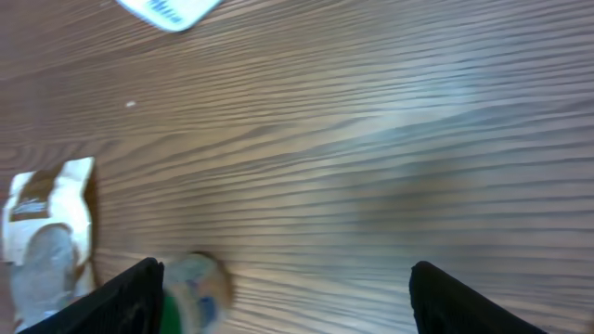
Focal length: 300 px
Relative to the hand, does the Pantree snack bag at x=46, y=216 fall on the left or right?
a) right
b) left

b

remaining fingertip advance to the Pantree snack bag at x=46, y=216?
a) 89.0 cm
b) 41.2 cm
c) 19.1 cm

c

